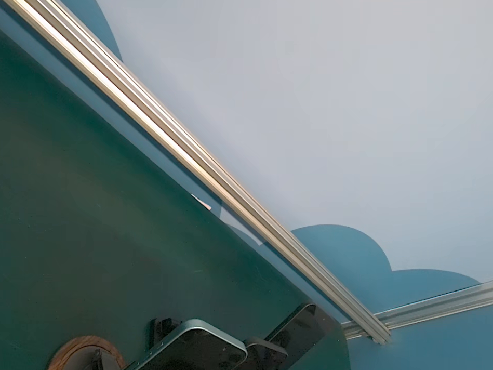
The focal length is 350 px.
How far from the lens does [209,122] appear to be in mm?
527

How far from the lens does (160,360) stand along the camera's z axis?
0.759 ft

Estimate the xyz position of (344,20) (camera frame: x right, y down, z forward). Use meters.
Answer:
(0.107, -0.167, 0.449)

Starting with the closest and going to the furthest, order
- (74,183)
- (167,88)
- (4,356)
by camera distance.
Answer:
(4,356)
(74,183)
(167,88)

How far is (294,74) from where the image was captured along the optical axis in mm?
489

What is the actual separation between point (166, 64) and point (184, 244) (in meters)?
0.236

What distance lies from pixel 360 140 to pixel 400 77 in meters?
0.093

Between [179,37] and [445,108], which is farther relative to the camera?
[445,108]

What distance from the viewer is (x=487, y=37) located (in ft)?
1.533

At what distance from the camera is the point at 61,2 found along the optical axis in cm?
39.0

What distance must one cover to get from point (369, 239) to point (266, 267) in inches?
8.13

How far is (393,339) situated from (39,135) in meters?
0.865

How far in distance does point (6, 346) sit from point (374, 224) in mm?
614

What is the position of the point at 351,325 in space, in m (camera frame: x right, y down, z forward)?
(0.271, 0.345, 0.899)

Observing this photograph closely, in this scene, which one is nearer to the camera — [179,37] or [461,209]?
[179,37]

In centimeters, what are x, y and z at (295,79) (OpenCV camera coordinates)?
(5.9, -12.2, 49.3)

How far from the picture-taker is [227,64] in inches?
18.76

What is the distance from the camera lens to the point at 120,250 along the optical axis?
1.375 feet

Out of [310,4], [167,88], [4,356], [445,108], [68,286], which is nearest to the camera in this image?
[4,356]

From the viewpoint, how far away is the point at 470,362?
760mm

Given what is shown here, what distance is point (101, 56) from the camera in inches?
16.40

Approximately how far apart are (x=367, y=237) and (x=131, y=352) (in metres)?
0.506

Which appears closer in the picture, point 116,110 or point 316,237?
point 116,110
